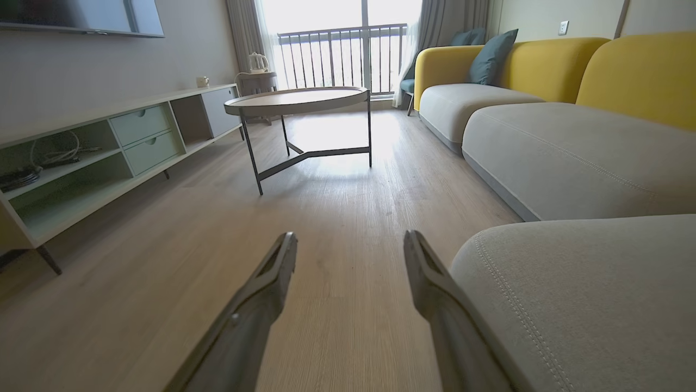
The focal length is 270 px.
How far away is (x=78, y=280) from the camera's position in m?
0.951

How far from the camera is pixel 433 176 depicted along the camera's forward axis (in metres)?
1.445

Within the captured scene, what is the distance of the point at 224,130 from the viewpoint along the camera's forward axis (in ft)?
6.945

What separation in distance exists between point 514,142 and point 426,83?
169.6 centimetres

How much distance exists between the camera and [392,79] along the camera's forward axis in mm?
3413

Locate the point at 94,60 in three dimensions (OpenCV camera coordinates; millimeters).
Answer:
(-1416, -755, 1447)

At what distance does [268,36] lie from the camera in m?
3.033

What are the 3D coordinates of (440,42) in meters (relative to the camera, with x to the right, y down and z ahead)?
(1.063, -1.728, 3.026)

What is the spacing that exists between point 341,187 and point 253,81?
2029 mm

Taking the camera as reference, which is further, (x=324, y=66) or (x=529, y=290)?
(x=324, y=66)

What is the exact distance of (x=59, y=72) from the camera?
1.262m

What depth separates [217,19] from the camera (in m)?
2.710

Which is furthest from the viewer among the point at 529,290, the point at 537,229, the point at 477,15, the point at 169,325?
the point at 477,15

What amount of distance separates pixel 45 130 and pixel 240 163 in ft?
3.405

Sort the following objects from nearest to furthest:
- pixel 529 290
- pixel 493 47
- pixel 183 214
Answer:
pixel 529 290, pixel 183 214, pixel 493 47

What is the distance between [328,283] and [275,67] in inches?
121.40

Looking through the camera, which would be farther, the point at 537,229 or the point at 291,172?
the point at 291,172

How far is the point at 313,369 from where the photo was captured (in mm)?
598

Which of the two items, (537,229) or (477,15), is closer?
(537,229)

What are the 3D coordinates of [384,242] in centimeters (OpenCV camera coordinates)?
(13.6, 17.1, 98.8)

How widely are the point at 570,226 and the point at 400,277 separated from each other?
492 millimetres

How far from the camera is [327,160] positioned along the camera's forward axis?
179.7cm

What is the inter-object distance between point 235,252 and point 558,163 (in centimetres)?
110.6
